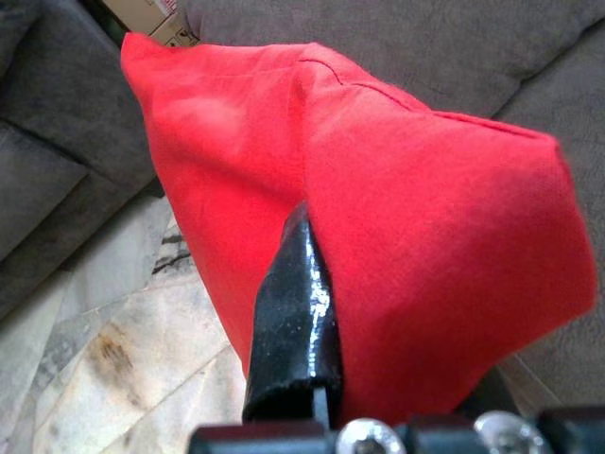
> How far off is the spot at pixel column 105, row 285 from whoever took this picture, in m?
1.001
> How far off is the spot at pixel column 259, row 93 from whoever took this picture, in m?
0.139
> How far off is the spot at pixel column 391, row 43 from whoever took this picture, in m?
0.247
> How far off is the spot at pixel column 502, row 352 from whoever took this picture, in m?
0.074
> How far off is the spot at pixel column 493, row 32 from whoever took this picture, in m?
0.256
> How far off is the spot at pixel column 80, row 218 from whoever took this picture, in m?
0.912
